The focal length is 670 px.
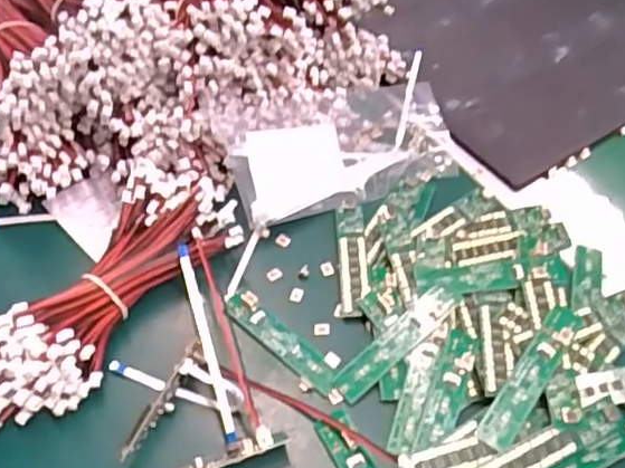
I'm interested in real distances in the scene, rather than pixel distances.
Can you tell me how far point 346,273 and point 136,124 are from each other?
156 mm

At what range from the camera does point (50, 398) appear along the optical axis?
0.34 metres

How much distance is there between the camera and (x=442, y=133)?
1.536 ft

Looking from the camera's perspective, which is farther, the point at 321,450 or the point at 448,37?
the point at 448,37

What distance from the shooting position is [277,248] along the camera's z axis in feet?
1.39

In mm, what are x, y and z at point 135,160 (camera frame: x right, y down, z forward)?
(-111, -46, 423)

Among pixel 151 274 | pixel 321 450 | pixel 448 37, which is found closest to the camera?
pixel 321 450

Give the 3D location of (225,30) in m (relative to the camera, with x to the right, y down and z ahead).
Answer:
(-0.052, -0.121, 0.399)

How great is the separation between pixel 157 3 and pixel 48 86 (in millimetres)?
81

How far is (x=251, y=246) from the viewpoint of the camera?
1.383 ft

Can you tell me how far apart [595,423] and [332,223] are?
0.620 feet

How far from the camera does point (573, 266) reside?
41.5 centimetres

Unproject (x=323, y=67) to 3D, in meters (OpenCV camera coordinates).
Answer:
(0.008, -0.117, 0.474)

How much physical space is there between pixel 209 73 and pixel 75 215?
128 mm

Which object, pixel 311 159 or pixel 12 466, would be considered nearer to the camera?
pixel 12 466

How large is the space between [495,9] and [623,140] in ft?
0.56

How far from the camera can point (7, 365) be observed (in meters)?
0.33

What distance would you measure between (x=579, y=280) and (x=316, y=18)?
0.25 metres

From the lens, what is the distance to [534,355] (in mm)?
356

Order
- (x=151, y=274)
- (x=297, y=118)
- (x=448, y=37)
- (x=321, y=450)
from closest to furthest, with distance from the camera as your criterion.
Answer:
(x=321, y=450) < (x=151, y=274) < (x=297, y=118) < (x=448, y=37)

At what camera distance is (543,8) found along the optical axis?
0.58 meters

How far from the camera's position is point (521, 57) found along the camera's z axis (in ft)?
1.75

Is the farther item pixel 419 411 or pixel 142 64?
pixel 142 64
